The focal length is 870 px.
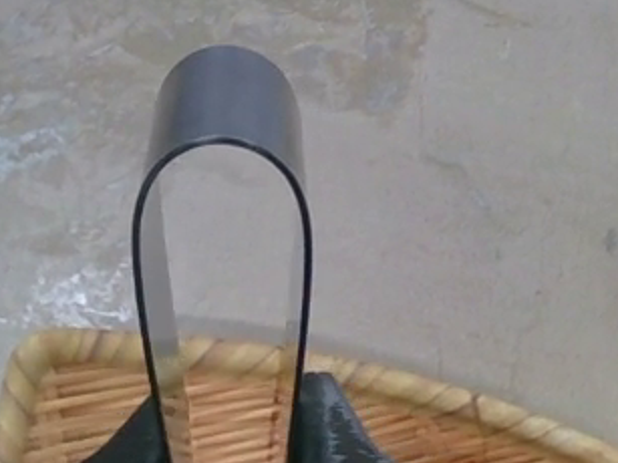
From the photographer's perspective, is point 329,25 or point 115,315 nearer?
point 115,315

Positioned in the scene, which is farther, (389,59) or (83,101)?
(389,59)

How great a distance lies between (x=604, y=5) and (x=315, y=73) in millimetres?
137

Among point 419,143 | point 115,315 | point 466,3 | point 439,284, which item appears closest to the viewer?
point 115,315

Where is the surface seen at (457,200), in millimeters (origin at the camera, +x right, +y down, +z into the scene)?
(57, -12, 334)

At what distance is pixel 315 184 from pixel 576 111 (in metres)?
0.12

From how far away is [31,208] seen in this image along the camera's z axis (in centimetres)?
31.0

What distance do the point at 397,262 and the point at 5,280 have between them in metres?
0.14

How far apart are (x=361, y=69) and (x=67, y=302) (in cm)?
14.8

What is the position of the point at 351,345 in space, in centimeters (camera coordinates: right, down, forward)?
(1.5, 4.0, 30.5)

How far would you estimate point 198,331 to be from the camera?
0.30 m

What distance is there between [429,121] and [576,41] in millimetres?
81

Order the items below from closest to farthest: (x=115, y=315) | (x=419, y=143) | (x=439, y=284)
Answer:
(x=115, y=315)
(x=439, y=284)
(x=419, y=143)

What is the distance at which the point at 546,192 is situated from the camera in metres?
0.34

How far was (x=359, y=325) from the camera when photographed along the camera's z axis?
308 mm

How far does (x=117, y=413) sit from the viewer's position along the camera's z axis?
255 millimetres

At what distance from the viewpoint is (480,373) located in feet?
1.01

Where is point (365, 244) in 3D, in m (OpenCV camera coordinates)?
(0.021, 0.005, 0.321)

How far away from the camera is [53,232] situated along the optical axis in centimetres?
30.7

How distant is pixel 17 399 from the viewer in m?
0.24

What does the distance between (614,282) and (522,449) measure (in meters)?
0.10

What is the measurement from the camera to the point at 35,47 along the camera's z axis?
0.34 m

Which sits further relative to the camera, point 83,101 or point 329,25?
point 329,25
